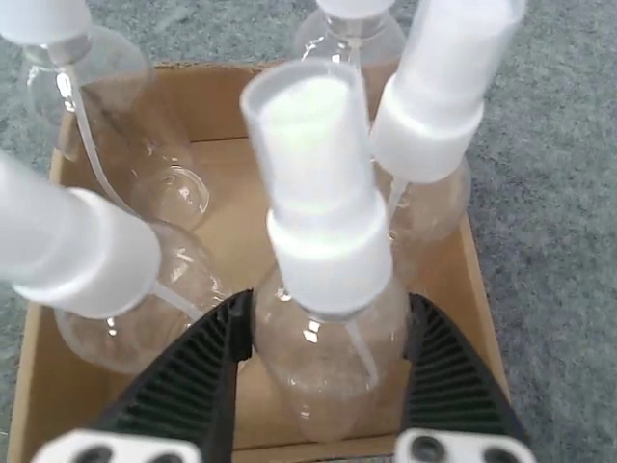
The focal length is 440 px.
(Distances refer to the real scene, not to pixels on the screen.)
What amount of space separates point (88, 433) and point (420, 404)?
0.197 feet

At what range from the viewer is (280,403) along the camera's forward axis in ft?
0.657

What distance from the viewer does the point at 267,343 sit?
10.9cm

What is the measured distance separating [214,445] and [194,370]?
0.058 feet

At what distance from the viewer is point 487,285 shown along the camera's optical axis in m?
0.219

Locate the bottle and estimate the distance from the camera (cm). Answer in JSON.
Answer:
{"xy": [323, 362], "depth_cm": 10.5}

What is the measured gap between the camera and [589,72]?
27.1 cm

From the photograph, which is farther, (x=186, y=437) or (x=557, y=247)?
(x=557, y=247)

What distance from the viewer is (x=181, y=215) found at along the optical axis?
228 millimetres

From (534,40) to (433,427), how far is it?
11.39 inches

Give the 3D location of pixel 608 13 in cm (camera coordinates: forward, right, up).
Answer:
(29.3, 20.5, 14.6)

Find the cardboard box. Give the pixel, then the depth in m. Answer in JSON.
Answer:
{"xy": [232, 198], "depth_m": 0.237}

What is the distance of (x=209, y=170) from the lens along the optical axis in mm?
244

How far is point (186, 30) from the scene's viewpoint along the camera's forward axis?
0.299m

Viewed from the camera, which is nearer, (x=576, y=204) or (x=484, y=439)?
(x=484, y=439)

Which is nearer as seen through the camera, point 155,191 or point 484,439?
point 484,439

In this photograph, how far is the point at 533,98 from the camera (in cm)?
26.4

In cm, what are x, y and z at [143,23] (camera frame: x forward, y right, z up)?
(30.5, -11.2, 14.3)

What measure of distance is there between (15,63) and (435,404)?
0.312 meters
